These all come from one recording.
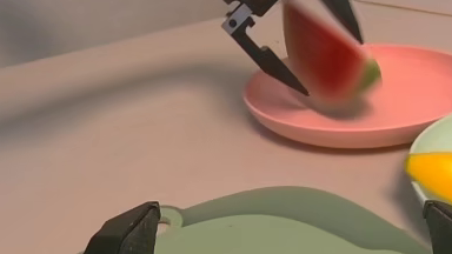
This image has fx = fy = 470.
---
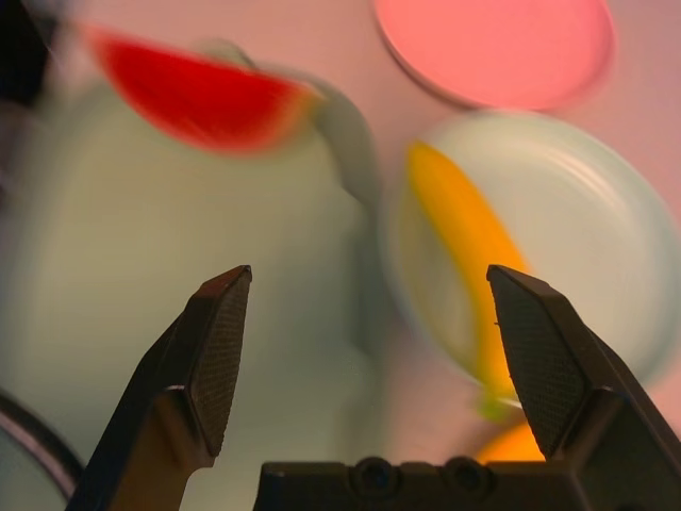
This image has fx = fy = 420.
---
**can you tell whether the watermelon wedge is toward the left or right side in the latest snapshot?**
left

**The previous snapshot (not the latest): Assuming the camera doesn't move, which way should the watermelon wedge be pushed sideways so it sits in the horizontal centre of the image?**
left

